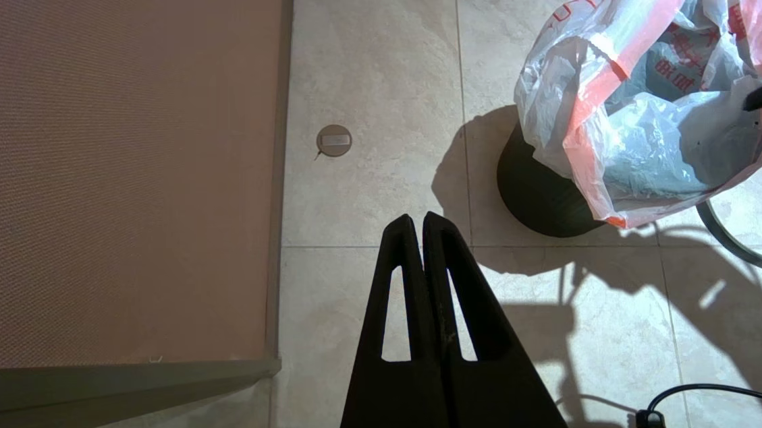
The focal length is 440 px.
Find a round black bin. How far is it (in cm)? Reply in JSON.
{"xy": [545, 203], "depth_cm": 63.1}
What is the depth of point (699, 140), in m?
0.420
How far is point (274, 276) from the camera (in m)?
0.654
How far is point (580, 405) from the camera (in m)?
0.643
